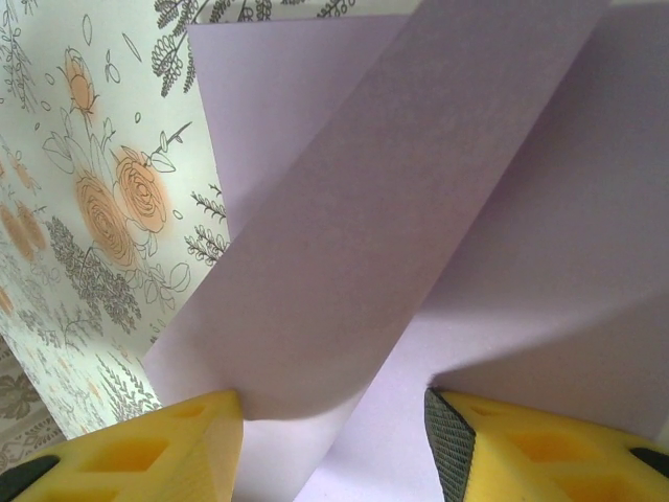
Question: left/right + up/down from the tool axis to the paper near (418, 188)
Answer: Approximately 0.011 m right and 0.054 m up.

